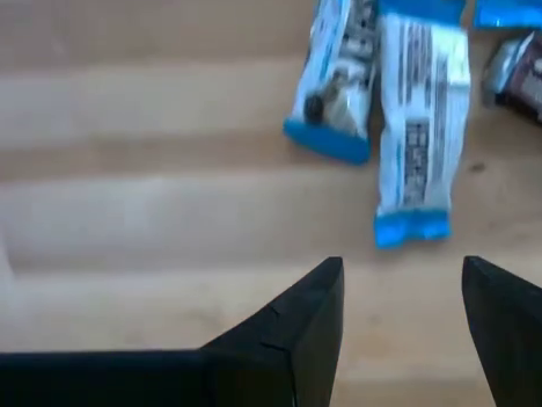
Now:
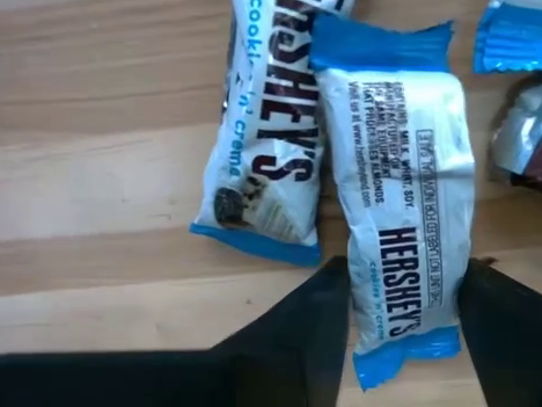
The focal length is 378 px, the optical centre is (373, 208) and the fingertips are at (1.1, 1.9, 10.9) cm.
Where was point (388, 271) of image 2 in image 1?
[408, 153]
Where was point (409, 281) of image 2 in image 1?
[421, 162]
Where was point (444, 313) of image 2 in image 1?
[441, 194]
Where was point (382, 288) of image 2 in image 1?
[403, 164]
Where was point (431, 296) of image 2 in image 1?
[434, 176]
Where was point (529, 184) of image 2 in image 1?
[507, 103]
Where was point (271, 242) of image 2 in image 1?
[338, 136]
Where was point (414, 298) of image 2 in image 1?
[422, 176]
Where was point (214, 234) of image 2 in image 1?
[300, 130]
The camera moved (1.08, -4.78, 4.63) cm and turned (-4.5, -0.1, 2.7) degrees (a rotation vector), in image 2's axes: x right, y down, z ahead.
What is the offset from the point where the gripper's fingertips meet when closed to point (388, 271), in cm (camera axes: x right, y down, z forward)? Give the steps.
Same point in image 1: (408, 153)
Lens distortion: small
Without the rotation = (408, 153) rotated by (4.5, 0.1, -2.7) degrees = (406, 121)
Shift in y = 121 - 271 = -150 px
Pixels from centre = 121 - 208 = -87 px
Depth = (focal length × move down - pixels from centre × move ahead) / shift = (378 × (-4.78) - (-87) × 4.63) / (-150) = (-1806.84 - (-402.81)) / (-150) = -1404.03 / (-150) = 9.4 cm
Right of the camera = (x - centre x) × depth / focal length = (388 - 373) × 9.4 / 378 = 0.4 cm
Down from the camera = (y - centre y) × depth / focal length = (271 - 208) × 9.4 / 378 = 1.6 cm
Offset = (right, down, depth) - fingertips = (0.4, 1.6, 9.4) - (1.1, 1.9, 10.9) = (-0.7, -0.3, -1.5) cm
Would the fingertips close on that exact spot? yes
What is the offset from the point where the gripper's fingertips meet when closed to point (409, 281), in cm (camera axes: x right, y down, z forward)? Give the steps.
Same point in image 1: (421, 162)
Lens distortion: small
Without the rotation = (421, 162) rotated by (4.5, 0.1, -2.7) degrees = (419, 129)
Shift in y = 129 - 281 = -152 px
Pixels from centre = 129 - 208 = -79 px
Depth = (focal length × move down - pixels from centre × move ahead) / shift = (378 × (-4.78) - (-79) × 4.63) / (-152) = (-1806.84 - (-365.77)) / (-152) = -1441.07 / (-152) = 9.5 cm
Right of the camera = (x - centre x) × depth / focal length = (409 - 373) × 9.5 / 378 = 0.9 cm
Down from the camera = (y - centre y) × depth / focal length = (281 - 208) × 9.5 / 378 = 1.8 cm
Offset = (right, down, depth) - fingertips = (0.9, 1.8, 9.5) - (1.1, 1.9, 10.9) = (-0.2, -0.1, -1.4) cm
Would the fingertips close on that exact spot? yes
